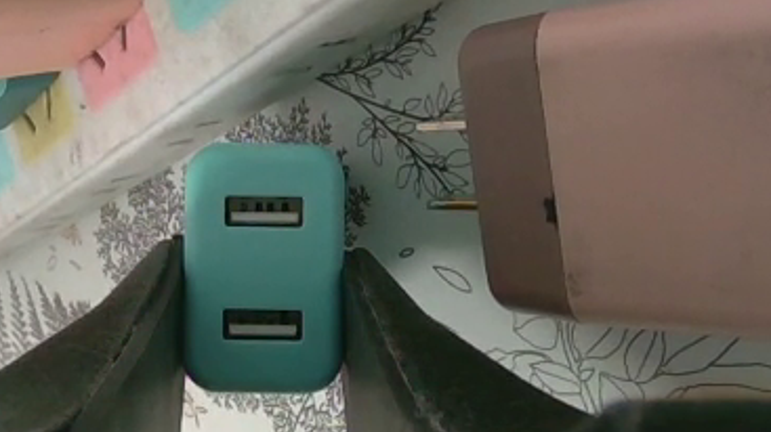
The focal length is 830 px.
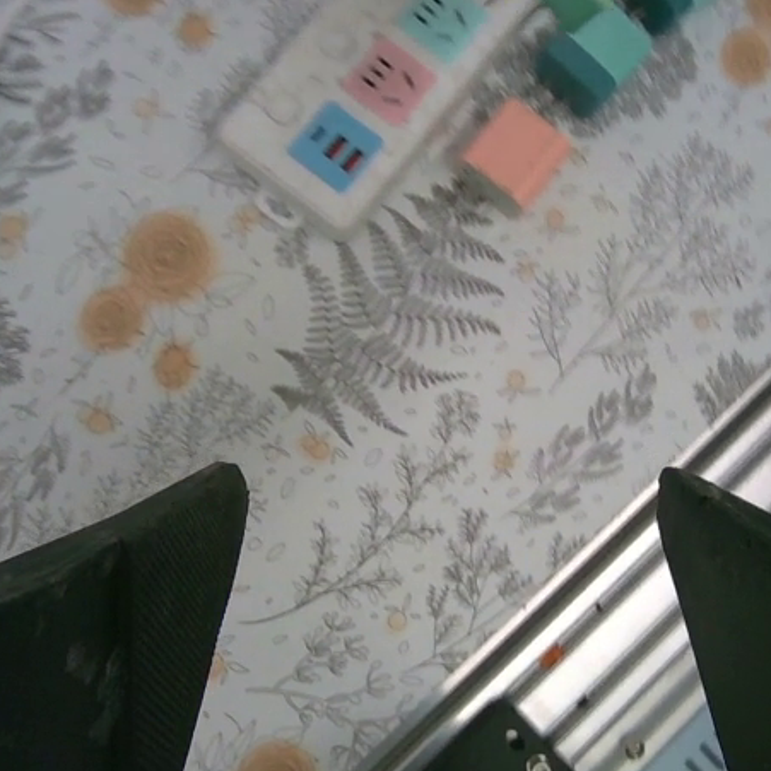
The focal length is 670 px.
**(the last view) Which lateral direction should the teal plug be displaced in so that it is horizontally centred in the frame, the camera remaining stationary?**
left

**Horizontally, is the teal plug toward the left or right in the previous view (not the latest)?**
left

